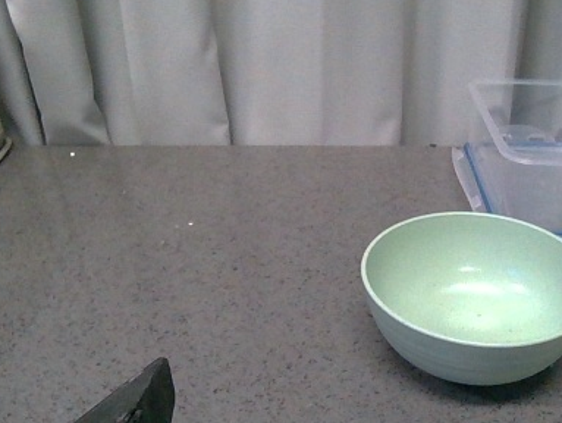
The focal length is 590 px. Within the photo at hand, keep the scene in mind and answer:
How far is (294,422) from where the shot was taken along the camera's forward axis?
0.32 meters

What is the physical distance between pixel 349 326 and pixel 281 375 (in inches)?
2.43

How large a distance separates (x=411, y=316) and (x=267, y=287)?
115 millimetres

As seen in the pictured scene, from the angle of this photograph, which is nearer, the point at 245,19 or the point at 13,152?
the point at 245,19

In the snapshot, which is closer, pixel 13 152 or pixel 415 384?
pixel 415 384

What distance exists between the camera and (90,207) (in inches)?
23.02

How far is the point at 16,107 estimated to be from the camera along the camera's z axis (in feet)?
2.30

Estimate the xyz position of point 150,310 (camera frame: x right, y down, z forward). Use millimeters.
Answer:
(-91, 71, 425)

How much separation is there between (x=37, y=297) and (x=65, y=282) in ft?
0.07

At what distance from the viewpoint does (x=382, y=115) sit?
656 mm

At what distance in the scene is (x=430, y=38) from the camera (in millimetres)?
620

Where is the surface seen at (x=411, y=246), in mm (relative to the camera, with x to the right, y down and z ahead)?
(87, 23, 383)

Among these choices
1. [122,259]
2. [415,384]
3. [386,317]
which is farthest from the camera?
[122,259]

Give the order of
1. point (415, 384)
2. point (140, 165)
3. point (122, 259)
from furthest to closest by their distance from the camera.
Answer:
point (140, 165)
point (122, 259)
point (415, 384)

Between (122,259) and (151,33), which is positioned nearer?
(122,259)

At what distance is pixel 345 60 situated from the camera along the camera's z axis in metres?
0.63

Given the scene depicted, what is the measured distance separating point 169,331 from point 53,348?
0.244 feet

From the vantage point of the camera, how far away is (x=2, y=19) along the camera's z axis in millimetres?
650

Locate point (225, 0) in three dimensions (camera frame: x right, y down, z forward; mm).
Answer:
(-55, -216, 622)

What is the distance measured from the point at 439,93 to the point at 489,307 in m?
0.33

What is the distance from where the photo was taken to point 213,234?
1.696ft

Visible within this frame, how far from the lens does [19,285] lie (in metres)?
0.47

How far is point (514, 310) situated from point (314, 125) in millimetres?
356
